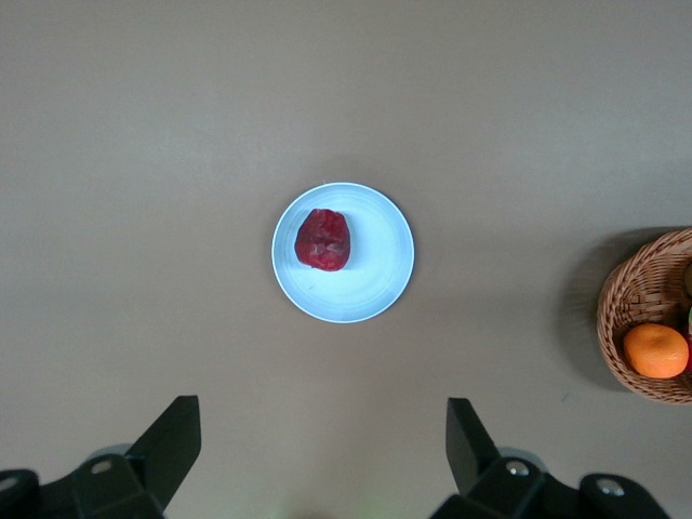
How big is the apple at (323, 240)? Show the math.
Real span: about 7.7 cm
Opposite edges: (317, 268), (331, 210)
Span in the image = sqrt((331 - 317)^2 + (268 - 210)^2) = 60 px
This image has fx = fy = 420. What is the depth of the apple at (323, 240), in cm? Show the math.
Distance from the camera = focal length * real span / span in the image = 420 * 7.7 / 60 = 53.9 cm
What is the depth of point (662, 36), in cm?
54.8
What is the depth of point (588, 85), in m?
0.561
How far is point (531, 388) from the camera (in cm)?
63.8
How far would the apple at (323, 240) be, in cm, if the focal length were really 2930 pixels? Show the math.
Distance from the camera = focal length * real span / span in the image = 2930 * 7.7 / 60 = 376.0 cm
